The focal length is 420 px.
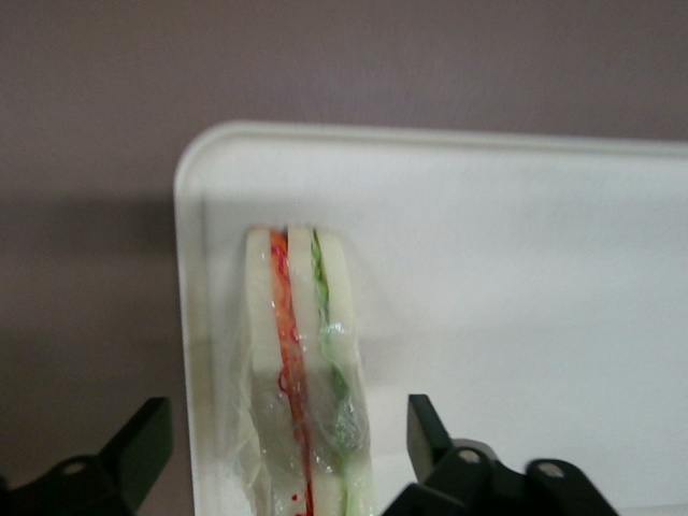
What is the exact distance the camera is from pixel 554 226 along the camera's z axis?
240 mm

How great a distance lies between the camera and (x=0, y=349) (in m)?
0.22

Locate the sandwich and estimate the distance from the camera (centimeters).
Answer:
[306, 376], 17.4 centimeters

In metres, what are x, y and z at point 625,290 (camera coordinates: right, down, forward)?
(0.171, 0.017, 0.255)

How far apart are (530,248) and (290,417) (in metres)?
0.17

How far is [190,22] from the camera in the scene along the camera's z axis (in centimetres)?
19.7

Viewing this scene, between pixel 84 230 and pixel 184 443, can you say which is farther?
pixel 184 443

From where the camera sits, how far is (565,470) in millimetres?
98

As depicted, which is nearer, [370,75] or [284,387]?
[284,387]

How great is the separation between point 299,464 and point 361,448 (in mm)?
26

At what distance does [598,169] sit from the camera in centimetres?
23.6

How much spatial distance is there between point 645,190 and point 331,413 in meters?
0.22

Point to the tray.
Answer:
(516,280)

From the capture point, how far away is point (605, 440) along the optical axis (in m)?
0.28

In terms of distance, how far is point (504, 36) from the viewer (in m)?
0.21

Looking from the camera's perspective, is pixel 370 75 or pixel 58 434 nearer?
pixel 370 75

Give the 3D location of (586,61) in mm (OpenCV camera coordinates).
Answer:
(128, -108, 222)

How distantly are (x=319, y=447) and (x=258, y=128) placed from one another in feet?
0.50

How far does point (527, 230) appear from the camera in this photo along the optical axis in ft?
0.78
